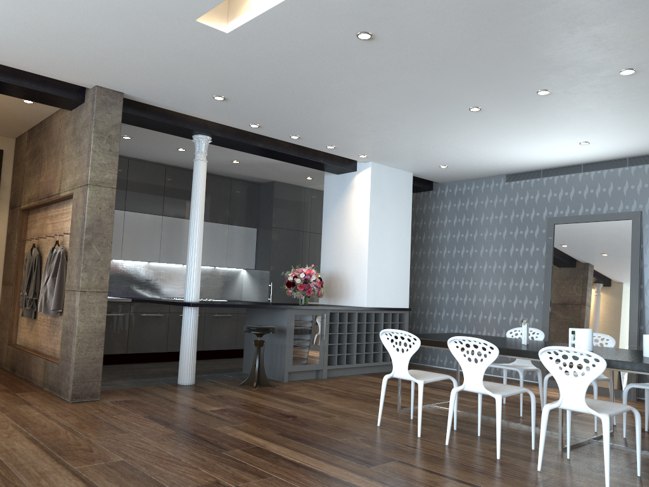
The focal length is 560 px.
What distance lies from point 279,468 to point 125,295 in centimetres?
585

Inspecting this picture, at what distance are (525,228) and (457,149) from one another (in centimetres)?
181

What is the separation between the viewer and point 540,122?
591 cm

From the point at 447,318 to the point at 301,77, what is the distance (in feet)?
17.3

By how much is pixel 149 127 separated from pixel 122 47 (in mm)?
1946

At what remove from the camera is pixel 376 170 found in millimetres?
8054

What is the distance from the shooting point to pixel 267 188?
980cm

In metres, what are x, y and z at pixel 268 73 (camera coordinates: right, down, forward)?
(-0.49, -1.49, 4.93)

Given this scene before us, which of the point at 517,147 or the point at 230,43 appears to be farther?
the point at 517,147

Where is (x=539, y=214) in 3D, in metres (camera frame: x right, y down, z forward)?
(3.05, -0.42, 7.97)

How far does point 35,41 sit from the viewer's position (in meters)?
4.47

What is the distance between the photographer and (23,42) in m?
4.51

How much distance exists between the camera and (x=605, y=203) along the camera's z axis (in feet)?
24.0

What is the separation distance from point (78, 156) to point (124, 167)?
2788 mm

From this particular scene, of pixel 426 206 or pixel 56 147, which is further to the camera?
pixel 426 206

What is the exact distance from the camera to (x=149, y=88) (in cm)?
543

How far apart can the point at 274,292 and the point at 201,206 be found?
129 inches

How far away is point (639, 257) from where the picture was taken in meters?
6.87

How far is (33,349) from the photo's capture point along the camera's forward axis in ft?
21.2

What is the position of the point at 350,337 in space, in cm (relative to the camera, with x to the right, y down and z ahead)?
(36, 130, 777)

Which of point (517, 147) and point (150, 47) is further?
point (517, 147)

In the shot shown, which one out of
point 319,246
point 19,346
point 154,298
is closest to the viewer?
point 19,346

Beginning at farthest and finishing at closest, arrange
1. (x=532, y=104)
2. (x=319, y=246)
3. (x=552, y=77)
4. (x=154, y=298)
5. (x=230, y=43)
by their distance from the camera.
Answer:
(x=319, y=246) > (x=154, y=298) > (x=532, y=104) > (x=552, y=77) > (x=230, y=43)
